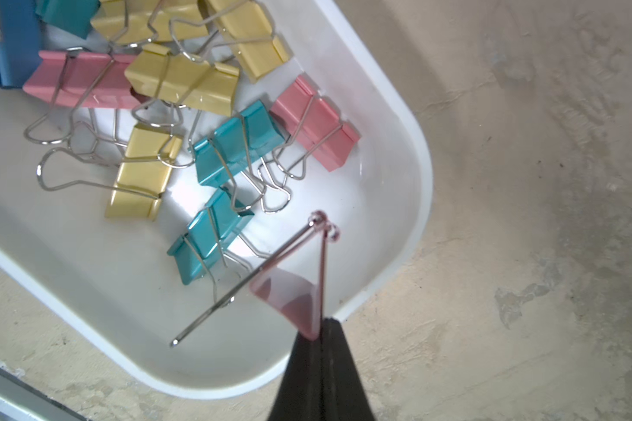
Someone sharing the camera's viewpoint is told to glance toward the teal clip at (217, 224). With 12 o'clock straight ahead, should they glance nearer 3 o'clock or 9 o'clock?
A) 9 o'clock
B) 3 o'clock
A
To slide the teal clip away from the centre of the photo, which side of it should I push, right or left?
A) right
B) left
A
